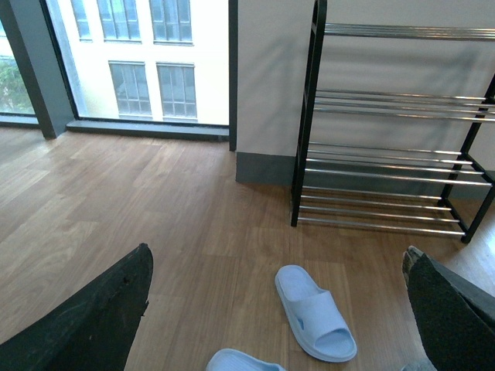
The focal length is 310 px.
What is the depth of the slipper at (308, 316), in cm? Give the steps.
Real size ≈ 10.4 cm
Edge pixels: (290, 326), (335, 303)
Size in pixels = √((335 − 290)² + (326 − 303)²) = 51 px
Depth = focal length × real size ÷ size in pixels = 310 × 10.4 ÷ 51 = 63.2 cm
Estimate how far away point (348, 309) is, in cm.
65.9
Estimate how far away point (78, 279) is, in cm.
71.6
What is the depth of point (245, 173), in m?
1.055
